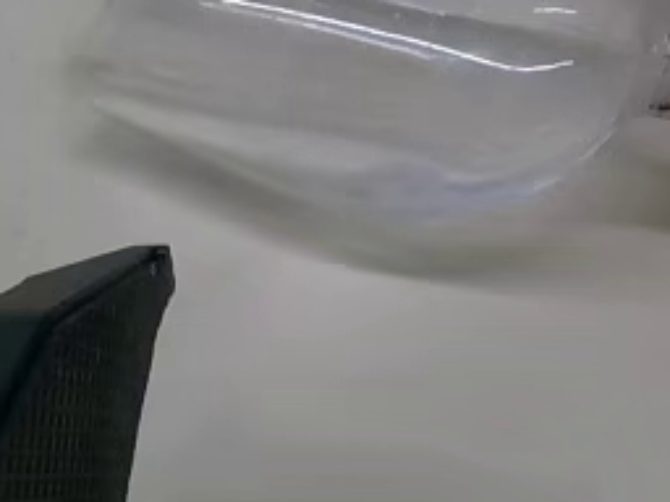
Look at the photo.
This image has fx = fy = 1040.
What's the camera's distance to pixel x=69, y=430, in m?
The range from the camera to pixel x=69, y=430 is 0.08 m.
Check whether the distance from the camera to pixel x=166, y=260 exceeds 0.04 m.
Yes
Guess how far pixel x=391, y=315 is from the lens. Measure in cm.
Along the camera's viewing axis, pixel x=391, y=315 is 17 cm out.
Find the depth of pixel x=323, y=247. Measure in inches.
The distance between the lens and pixel x=323, y=247 is 7 in.
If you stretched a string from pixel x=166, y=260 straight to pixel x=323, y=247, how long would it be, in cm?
A string stretched from pixel x=166, y=260 to pixel x=323, y=247 would measure 8 cm.
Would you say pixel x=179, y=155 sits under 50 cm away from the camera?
Yes
